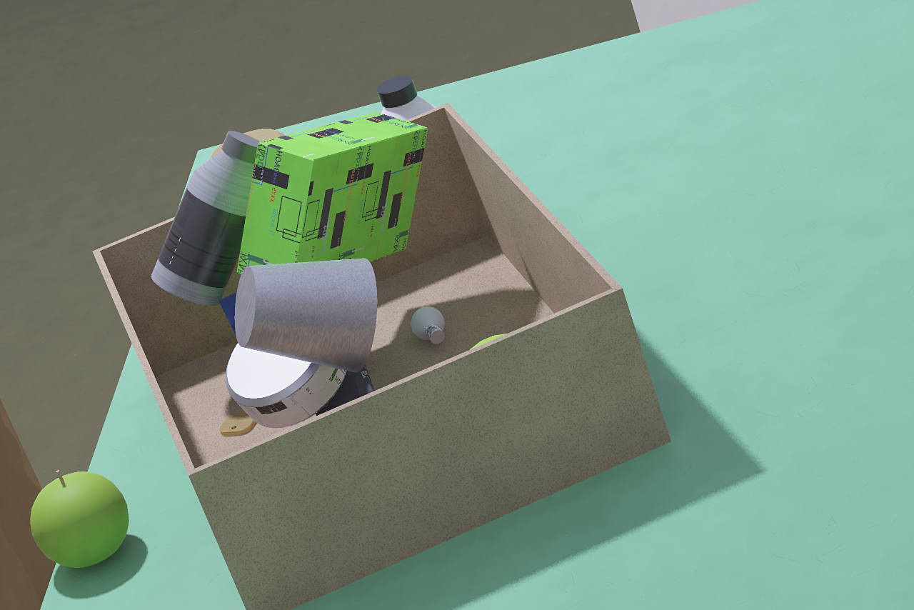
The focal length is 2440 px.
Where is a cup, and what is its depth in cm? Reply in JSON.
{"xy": [309, 311], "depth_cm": 162.2}
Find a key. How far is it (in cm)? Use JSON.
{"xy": [237, 424], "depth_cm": 180.6}
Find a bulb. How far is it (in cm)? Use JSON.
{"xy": [428, 324], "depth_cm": 181.8}
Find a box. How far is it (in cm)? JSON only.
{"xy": [333, 192], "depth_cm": 173.0}
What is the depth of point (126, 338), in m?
3.830
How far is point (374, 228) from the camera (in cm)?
180.6
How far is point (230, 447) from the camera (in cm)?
178.7
